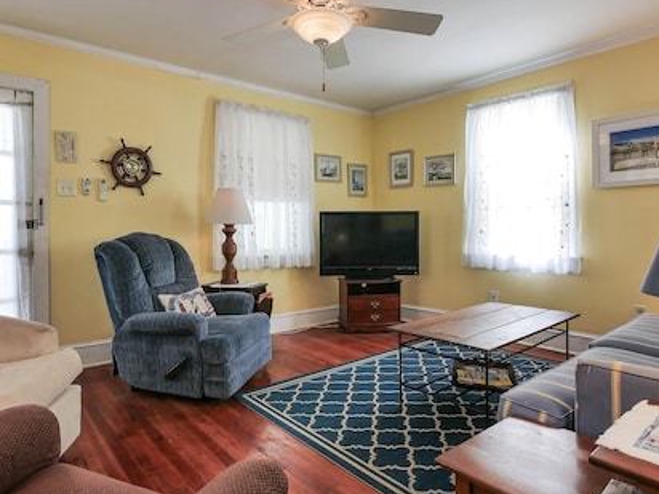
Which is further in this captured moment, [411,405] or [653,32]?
[653,32]

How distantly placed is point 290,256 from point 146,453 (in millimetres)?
2679

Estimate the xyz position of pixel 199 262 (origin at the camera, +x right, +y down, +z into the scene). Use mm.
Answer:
(-1254, 148, 3902)

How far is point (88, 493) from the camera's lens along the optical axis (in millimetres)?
1016

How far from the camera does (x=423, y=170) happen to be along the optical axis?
481 centimetres

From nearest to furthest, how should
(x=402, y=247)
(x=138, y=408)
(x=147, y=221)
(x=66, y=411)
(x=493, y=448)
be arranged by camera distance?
(x=493, y=448), (x=66, y=411), (x=138, y=408), (x=147, y=221), (x=402, y=247)

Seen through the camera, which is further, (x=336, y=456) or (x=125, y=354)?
(x=125, y=354)

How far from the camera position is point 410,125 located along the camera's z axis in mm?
4928

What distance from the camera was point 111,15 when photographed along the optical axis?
2.73 meters

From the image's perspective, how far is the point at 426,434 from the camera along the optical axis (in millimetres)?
2274

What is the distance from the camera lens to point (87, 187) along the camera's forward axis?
3.22 m

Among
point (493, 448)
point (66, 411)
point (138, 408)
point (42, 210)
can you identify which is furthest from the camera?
point (42, 210)

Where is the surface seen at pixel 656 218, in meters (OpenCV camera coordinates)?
(2.49, -0.23, 3.32)

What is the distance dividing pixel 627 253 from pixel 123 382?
13.2ft

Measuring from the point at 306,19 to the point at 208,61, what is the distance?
1.72m

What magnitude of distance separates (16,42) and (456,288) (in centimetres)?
446

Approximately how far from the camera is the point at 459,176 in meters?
4.48

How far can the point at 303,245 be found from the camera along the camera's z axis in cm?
462

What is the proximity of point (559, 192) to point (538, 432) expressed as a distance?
2.90 m

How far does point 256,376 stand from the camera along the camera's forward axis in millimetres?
3135

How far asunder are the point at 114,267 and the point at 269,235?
6.07 feet

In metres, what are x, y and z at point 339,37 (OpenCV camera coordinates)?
(0.05, -1.20, 2.35)
